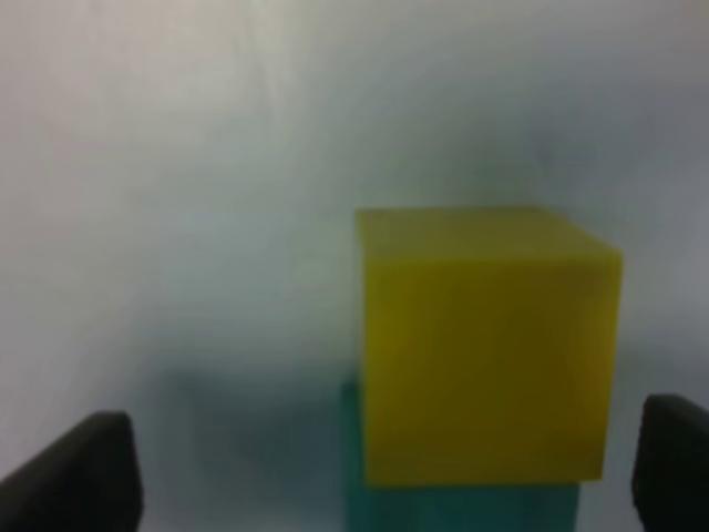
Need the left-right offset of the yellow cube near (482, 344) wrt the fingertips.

0.7 in right

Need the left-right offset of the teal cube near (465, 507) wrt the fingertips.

0.6 in right

